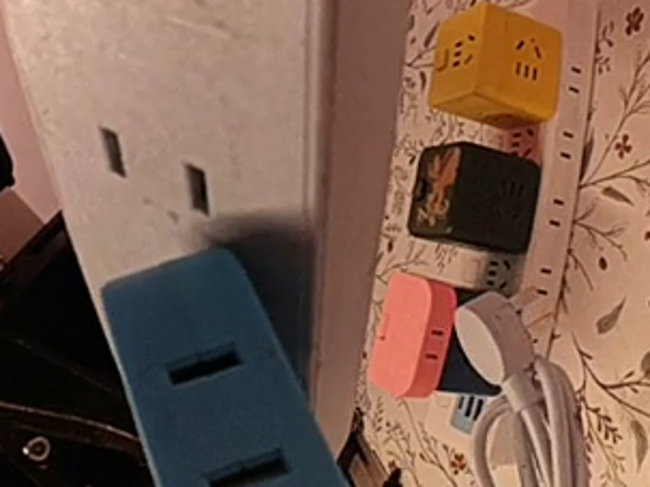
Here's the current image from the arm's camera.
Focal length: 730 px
Prompt: Looking at this photo, what's the depth of the surface at [181, 226] in meters? A rough figure will do. Just the number.
Response: 0.09

Prompt: Looking at this photo, what's the depth of the surface at [543, 97] in meters? A rough figure will do. Just the number.
Response: 0.42

Prompt: Looking at this photo, what's the depth of the surface at [322, 481] in meters? A rough figure will do. Just the number.
Response: 0.07

Prompt: Looking at this photo, what's the depth of the surface at [215, 243] in meters? A rough figure will do. Just the number.
Response: 0.09

Prompt: Looking at this photo, what's the depth of the surface at [155, 305] in meters? A rough figure will do. Just the number.
Response: 0.08

